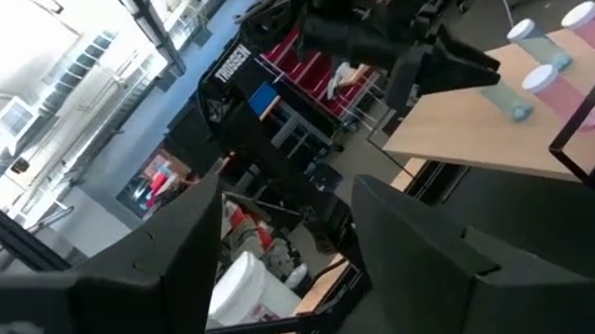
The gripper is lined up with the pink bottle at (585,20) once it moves 0.276m right and 0.018m up.
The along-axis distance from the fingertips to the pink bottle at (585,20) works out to 0.252m.
